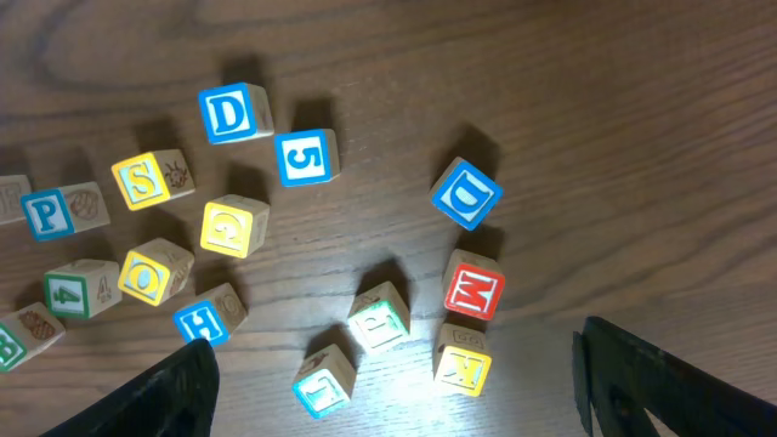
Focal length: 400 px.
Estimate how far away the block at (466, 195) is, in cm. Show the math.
Actual size ≈ 3.4 cm
Edges: (441, 176), (488, 212)
Apparent size = √((488 - 441)² + (212 - 176)²) = 59 px
Distance from the camera = focal length × actual size / apparent size = 400 × 3.4 / 59 = 23.1 cm
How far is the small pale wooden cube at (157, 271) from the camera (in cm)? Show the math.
Actual size ≈ 4.1 cm
Edges: (126, 257), (185, 284)
Apparent size = √((185 - 126)² + (284 - 257)²) = 65 px
Distance from the camera = focal length × actual size / apparent size = 400 × 4.1 / 65 = 25.2 cm
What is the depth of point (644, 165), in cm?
24.0
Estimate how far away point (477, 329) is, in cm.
27.2
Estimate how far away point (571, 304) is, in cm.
26.3
